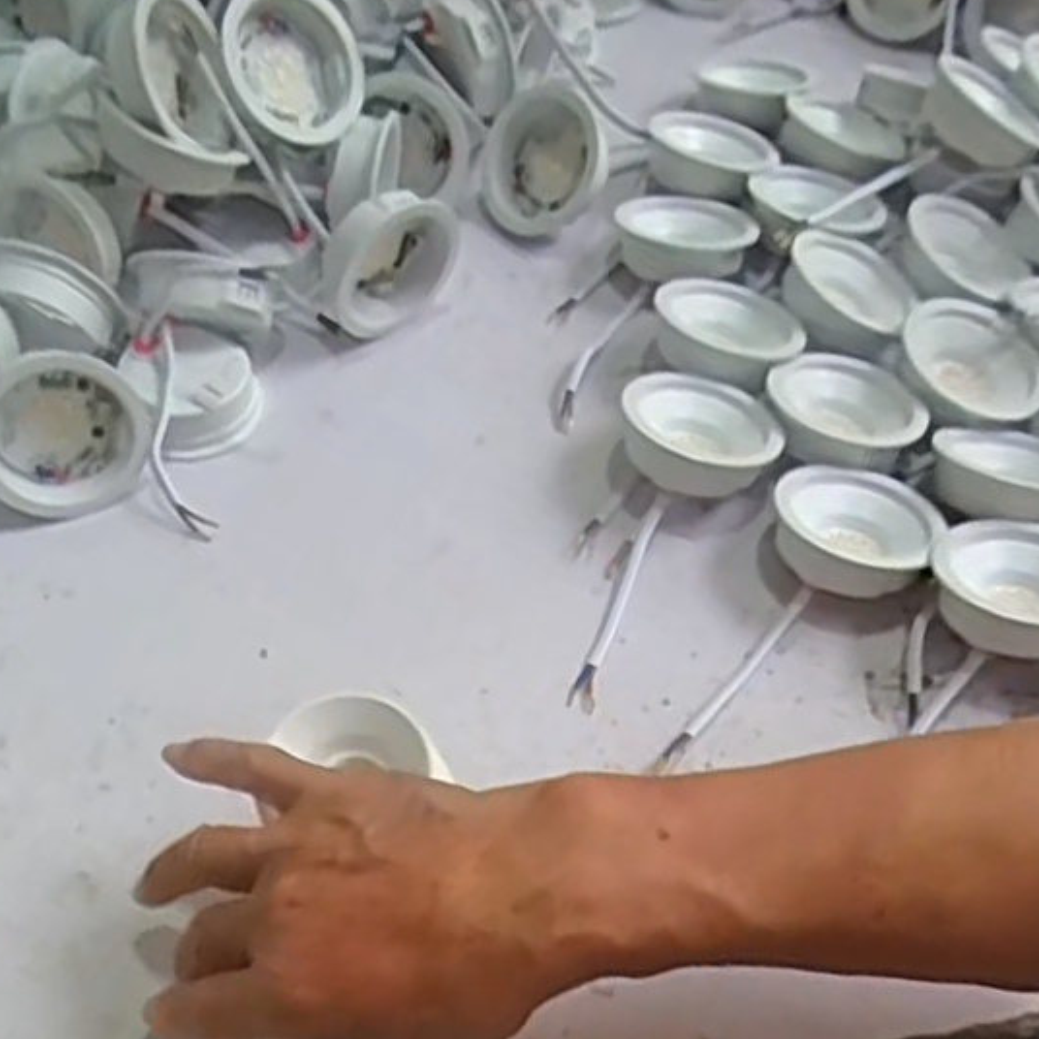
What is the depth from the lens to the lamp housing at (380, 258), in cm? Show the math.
Edges: (388, 192), (388, 335)
Physical span across the line of sight ≈ 6.8 cm
Span in pixels = 335 - 192 = 143 px
Focal length ≈ 1220 px
Depth = focal length × physical span / span in pixels = 1220 × 6.8 / 143 = 58.0 cm
